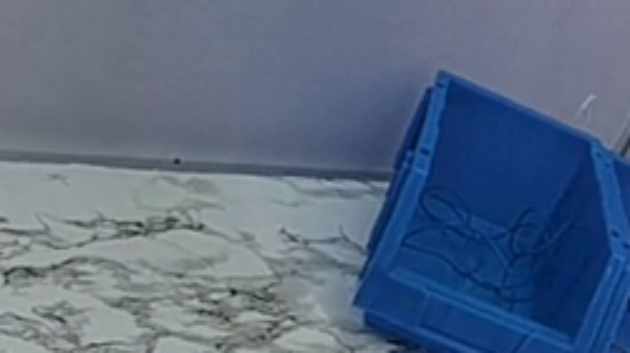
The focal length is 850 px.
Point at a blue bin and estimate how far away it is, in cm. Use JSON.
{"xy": [500, 248], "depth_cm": 70.2}
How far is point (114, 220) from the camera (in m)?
0.55
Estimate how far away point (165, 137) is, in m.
0.65
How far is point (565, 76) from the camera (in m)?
0.85
